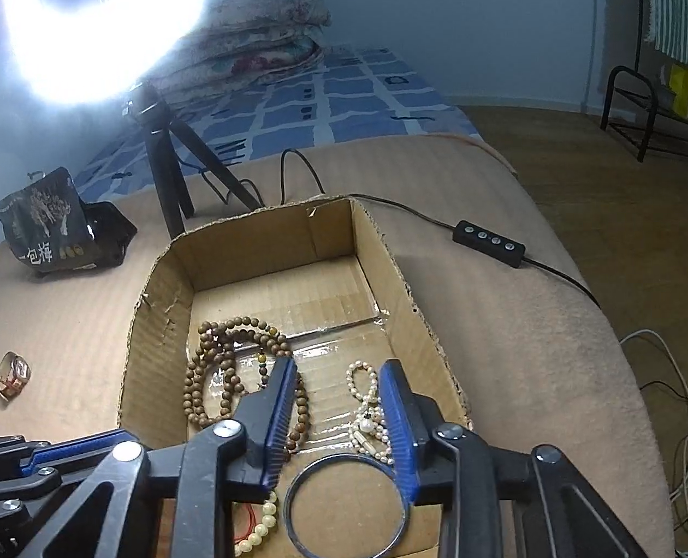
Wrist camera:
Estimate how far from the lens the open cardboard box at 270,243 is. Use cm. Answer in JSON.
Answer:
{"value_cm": 27.7}
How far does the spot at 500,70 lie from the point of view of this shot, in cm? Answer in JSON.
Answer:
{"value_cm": 126.9}
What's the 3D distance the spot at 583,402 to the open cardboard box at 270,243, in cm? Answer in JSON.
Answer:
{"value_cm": 27.7}
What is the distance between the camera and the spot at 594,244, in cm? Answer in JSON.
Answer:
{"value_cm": 72.7}
